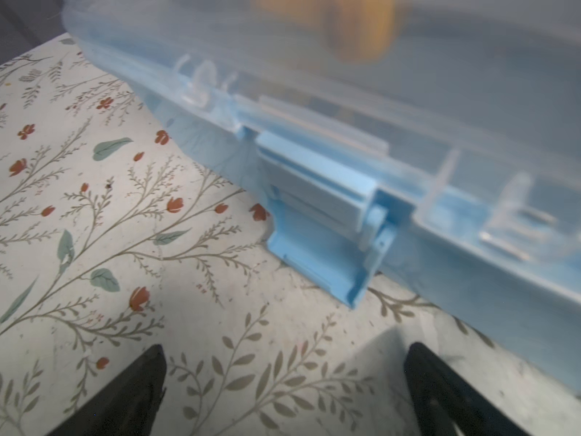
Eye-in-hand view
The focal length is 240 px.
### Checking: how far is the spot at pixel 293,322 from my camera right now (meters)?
0.112 m

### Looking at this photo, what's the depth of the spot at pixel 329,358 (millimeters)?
104 mm

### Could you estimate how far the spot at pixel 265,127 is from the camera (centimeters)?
6.3 cm

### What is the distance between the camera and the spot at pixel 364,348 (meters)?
0.104 m

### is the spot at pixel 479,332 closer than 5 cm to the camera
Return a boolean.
false

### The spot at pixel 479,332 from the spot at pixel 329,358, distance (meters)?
0.061 m

